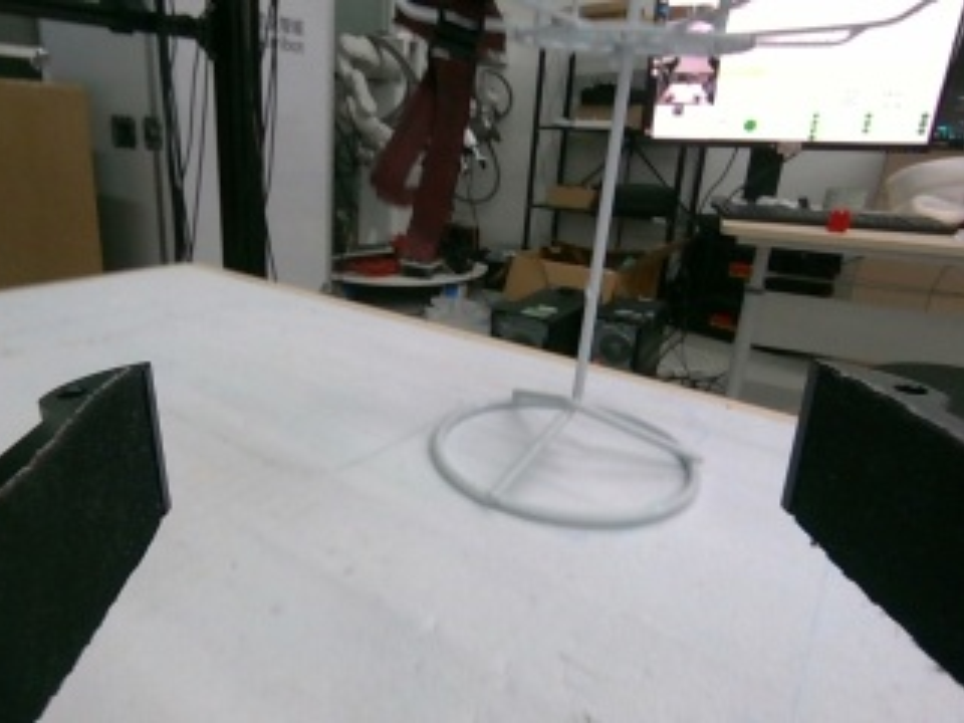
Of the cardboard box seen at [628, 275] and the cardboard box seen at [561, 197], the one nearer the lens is the cardboard box seen at [628, 275].
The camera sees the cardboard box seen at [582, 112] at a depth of 319 cm.
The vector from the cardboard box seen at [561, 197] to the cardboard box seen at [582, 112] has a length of 42 cm.
